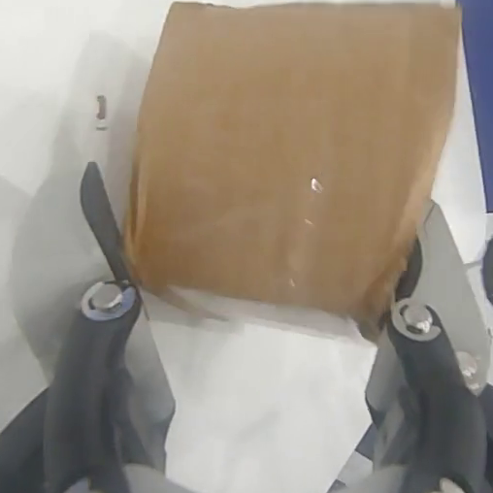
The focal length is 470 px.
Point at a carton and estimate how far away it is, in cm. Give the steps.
Pixel: (292, 151)
Endpoints: (269, 305), (311, 3)
Size in pixels = √((311 − 269)² + (305 − 3)²) = 305 px
True size ≈ 7.7 cm
Distance from the camera = focal length × true size / size in pixels = 470 × 7.7 / 305 = 11.9 cm
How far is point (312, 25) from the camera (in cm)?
11.6
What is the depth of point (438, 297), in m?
0.102
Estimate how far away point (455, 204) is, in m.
0.480
